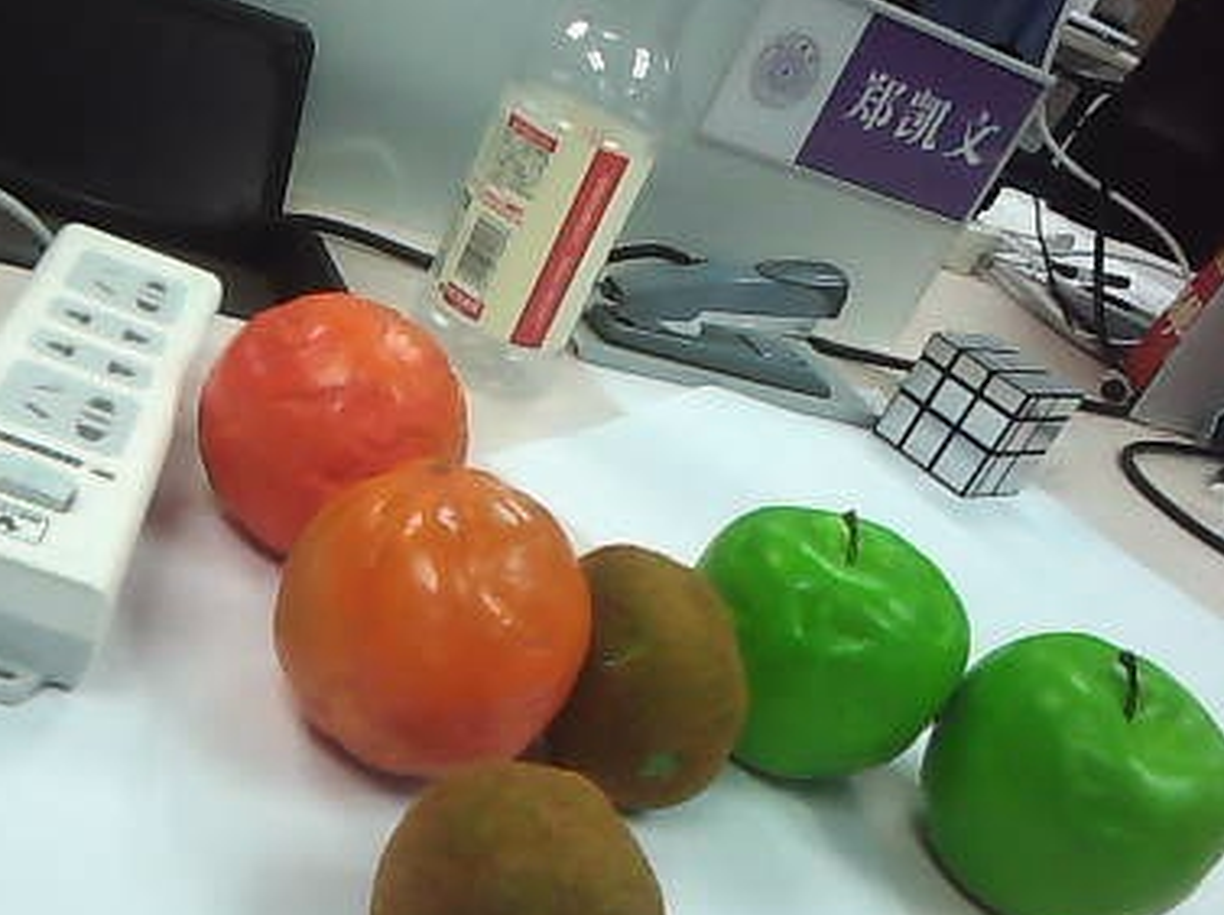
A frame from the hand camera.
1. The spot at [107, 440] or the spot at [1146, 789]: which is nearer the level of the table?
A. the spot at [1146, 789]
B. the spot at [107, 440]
B
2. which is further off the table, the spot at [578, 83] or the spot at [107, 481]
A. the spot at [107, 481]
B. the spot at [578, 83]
B
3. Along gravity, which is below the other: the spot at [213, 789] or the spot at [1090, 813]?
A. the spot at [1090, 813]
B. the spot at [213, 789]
B
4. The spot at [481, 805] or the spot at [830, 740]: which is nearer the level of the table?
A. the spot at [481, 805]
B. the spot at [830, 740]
B
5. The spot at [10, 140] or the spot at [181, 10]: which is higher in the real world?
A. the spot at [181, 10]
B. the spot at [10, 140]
A
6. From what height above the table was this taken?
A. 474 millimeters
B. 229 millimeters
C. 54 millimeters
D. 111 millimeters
B
